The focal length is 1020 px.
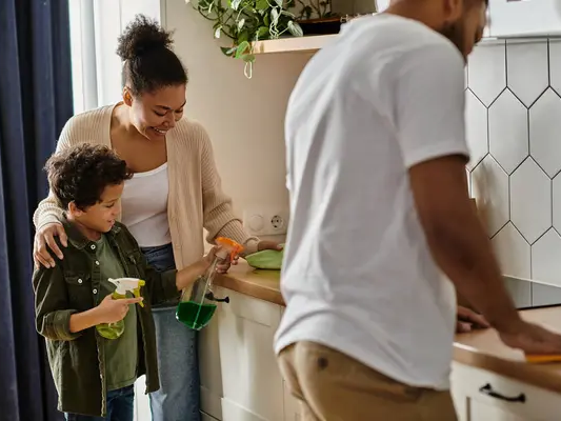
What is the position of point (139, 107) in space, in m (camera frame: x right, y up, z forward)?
(-0.36, 0.26, 2.59)

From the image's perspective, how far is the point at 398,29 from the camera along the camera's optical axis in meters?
1.36

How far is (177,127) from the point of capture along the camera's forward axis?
274 cm

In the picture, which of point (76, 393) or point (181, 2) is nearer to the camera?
point (76, 393)

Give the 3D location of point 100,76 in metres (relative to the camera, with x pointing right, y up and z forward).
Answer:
(-0.58, 0.44, 3.32)

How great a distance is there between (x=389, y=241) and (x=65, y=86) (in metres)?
2.18

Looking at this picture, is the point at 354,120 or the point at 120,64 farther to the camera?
the point at 120,64

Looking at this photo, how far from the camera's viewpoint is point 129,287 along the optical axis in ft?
7.86

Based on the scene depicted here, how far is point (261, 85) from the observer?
3134 mm

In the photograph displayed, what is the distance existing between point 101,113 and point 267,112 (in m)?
0.61

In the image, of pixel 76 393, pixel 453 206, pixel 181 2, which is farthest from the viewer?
pixel 181 2

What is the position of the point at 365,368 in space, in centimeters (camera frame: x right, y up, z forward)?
(12, -22, 139)

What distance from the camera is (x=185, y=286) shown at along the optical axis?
8.78 ft

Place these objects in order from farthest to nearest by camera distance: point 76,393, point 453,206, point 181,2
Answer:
point 181,2, point 76,393, point 453,206

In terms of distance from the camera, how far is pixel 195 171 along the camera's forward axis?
9.06ft

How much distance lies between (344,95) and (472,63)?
1.31m

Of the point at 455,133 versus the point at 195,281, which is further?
the point at 195,281

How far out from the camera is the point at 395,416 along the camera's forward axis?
141 centimetres

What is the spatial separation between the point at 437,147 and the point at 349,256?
197mm

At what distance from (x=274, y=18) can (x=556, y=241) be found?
990 mm

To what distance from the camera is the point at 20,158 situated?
325 centimetres

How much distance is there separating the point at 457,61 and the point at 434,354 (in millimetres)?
399

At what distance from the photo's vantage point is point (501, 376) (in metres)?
1.76
